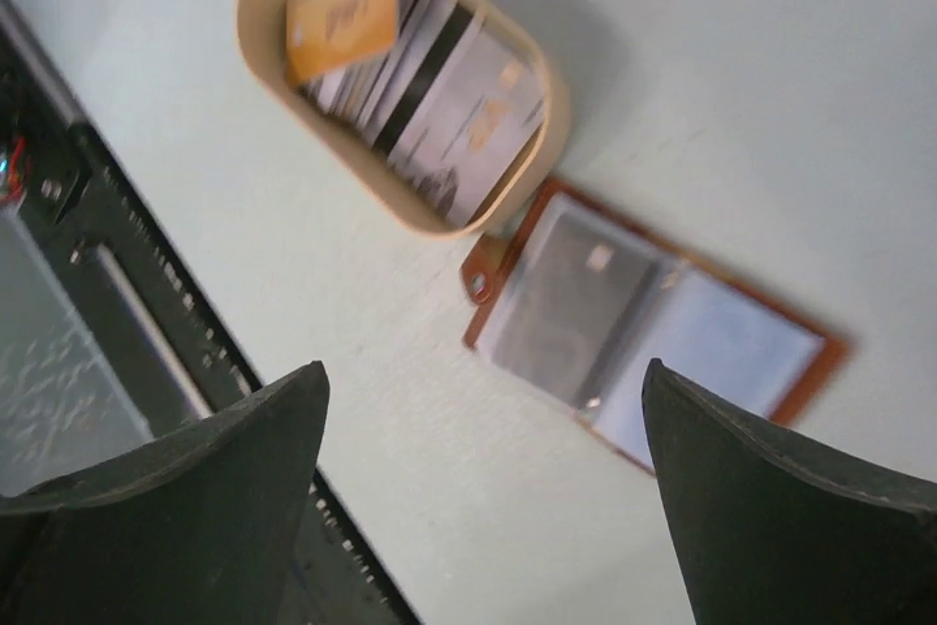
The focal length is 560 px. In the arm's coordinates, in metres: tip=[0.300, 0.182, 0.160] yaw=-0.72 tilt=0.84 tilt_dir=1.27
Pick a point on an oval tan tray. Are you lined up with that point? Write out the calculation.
Oval tan tray: pixel (344, 146)
Going straight down, the gripper lands at: (605, 308)
Offset right in the image ≈ -0.135 m
Offset up in the image ≈ 0.083 m
Image right, in the arm's axes = (cos(yaw), sin(yaw)) = (cos(-0.72), sin(-0.72)) = (0.752, -0.659)
Image up, in the arm's axes = (-sin(yaw), cos(yaw)) = (0.659, 0.752)
Move = offset right × image right + offset up × image up = -0.135 × (0.752, -0.659) + 0.083 × (0.659, 0.752) = (-0.047, 0.151) m
Target = tip + move = (0.300, 0.182) + (-0.047, 0.151) = (0.253, 0.333) m
Distance to move = √((-0.047)² + 0.151²) = 0.158 m
Lined up (within 0.02 m)? 0.158 ≥ 0.02, so no
